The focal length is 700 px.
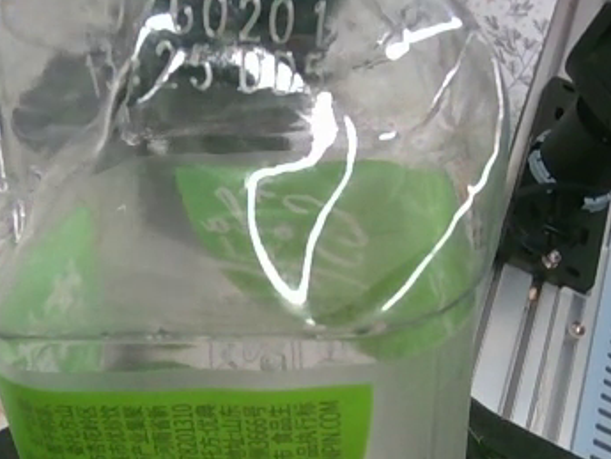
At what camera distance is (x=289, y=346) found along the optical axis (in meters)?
0.062

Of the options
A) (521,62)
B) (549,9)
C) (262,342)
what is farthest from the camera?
(549,9)

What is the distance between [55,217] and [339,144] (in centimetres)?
2.8

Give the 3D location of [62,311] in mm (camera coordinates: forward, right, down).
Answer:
(63, -22, 8)

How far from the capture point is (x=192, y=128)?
0.219 feet

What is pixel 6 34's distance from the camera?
0.073 metres

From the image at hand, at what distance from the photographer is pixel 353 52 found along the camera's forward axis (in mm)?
72

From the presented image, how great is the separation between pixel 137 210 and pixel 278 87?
18mm

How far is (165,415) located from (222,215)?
0.019 metres

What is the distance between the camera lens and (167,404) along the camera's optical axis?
6.2cm

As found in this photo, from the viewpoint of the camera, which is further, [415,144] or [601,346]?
[601,346]

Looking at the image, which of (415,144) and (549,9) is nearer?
(415,144)

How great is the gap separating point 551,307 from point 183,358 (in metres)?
0.456

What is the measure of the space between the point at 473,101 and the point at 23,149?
4.7cm

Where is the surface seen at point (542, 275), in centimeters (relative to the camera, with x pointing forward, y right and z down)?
(48.5, 16.3, 3.2)

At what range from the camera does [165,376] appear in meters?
0.061

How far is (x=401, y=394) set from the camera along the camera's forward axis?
0.220ft

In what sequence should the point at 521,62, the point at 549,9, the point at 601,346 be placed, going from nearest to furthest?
the point at 601,346, the point at 521,62, the point at 549,9

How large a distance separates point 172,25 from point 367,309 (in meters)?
0.034

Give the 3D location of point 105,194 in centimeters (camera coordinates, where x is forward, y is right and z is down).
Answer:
(6.5, -1.9, -0.3)

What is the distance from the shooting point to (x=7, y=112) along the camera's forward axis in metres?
0.071

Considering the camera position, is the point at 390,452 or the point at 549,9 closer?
the point at 390,452

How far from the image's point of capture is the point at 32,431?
66 mm
